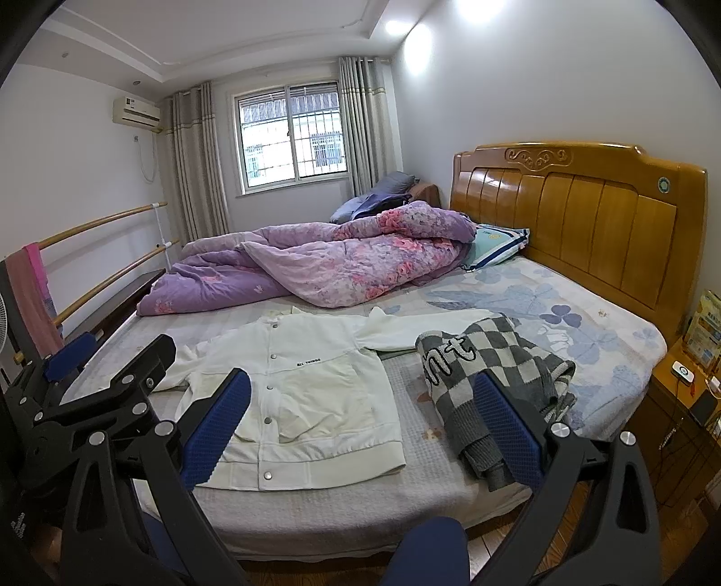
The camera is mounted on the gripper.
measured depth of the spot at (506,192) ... 1.32 m
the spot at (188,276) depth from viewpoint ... 1.25 m
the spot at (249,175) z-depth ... 3.20 m
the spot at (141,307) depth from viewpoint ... 1.04 m
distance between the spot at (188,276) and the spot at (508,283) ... 1.52 m
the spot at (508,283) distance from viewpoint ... 1.01 m
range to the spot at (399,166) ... 3.38 m
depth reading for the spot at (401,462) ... 0.41 m
